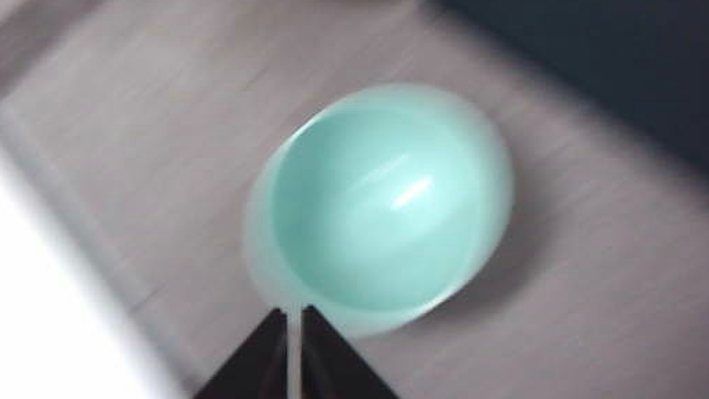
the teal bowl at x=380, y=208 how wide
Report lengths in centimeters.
The teal bowl at x=380, y=208: about 11.6 centimeters.
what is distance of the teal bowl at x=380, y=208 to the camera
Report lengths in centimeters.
About 35.8 centimeters.
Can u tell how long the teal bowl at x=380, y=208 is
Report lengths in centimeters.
I make the teal bowl at x=380, y=208 about 16.6 centimeters.
